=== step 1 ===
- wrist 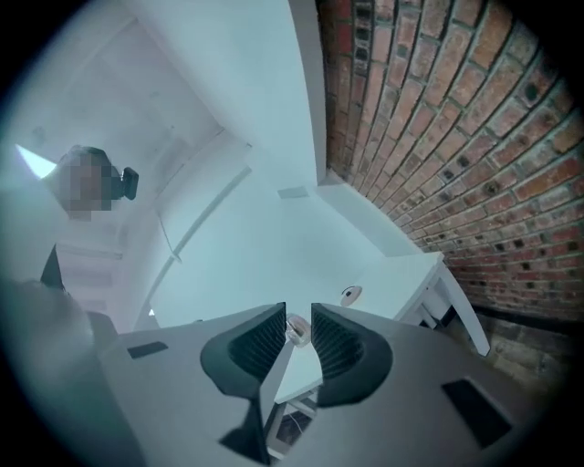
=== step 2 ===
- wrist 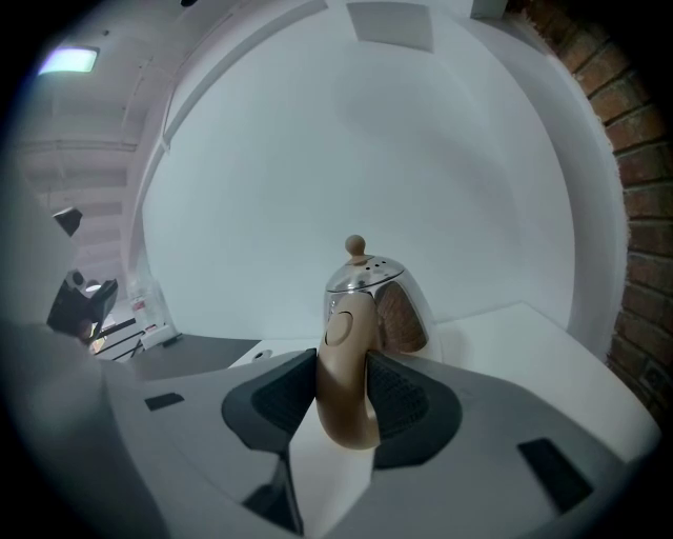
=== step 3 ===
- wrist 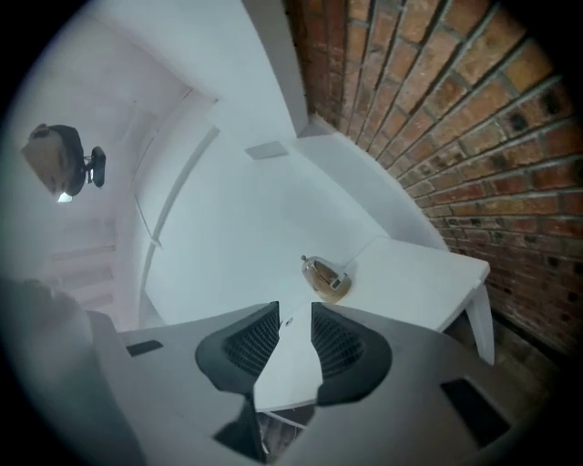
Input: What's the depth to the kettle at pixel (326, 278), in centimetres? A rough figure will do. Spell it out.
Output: Fifty-four centimetres
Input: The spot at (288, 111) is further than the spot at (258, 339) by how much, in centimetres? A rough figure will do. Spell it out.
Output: Thirty-four centimetres
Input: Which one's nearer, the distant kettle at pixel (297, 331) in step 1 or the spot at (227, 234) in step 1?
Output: The distant kettle at pixel (297, 331) in step 1
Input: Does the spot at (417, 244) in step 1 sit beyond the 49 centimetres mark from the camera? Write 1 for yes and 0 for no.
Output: 1
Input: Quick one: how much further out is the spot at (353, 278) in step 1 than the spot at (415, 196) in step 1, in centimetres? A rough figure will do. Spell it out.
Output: Forty-three centimetres
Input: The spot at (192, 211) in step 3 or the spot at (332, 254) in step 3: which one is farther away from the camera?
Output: The spot at (192, 211) in step 3
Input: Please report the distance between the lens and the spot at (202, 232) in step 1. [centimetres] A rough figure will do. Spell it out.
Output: One hundred twenty-six centimetres
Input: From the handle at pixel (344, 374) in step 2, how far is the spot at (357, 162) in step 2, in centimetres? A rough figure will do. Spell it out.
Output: Thirty-nine centimetres
